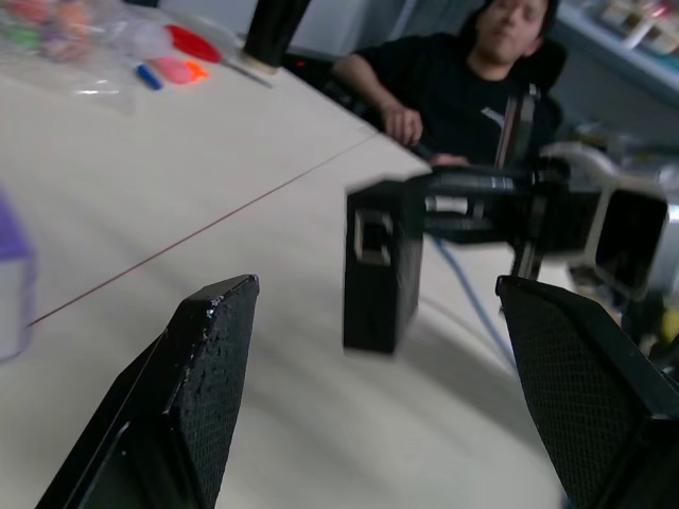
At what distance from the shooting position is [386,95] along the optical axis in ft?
3.035

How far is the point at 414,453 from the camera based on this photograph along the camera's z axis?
0.784 feet

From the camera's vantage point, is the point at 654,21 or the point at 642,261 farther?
the point at 654,21

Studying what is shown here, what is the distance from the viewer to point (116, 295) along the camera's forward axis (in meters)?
0.228

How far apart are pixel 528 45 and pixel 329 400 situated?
988 mm

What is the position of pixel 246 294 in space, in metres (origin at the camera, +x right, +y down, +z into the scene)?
(-0.021, 0.009, 0.095)

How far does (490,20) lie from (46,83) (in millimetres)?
889

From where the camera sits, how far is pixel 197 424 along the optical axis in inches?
2.55

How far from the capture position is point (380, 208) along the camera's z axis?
0.394 ft

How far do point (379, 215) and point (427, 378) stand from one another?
0.206 m

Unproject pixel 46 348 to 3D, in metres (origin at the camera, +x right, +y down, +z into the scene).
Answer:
(-0.133, 0.042, 0.188)

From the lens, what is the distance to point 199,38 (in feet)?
2.176

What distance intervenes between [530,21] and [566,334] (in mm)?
1055

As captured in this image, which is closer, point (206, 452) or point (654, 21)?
point (206, 452)

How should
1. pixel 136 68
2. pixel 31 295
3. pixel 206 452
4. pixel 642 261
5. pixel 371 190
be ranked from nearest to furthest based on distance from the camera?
pixel 206 452 → pixel 371 190 → pixel 642 261 → pixel 31 295 → pixel 136 68

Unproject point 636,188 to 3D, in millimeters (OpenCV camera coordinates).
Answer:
(109, -25, 152)

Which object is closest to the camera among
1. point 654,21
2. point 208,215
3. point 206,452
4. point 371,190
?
point 206,452

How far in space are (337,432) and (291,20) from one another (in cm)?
64.5

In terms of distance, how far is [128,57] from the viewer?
1.523 feet

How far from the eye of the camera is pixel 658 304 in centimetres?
15.5

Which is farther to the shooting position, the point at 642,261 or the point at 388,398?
the point at 388,398

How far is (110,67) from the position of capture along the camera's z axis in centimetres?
42.6

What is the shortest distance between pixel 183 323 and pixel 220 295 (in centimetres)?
1.0
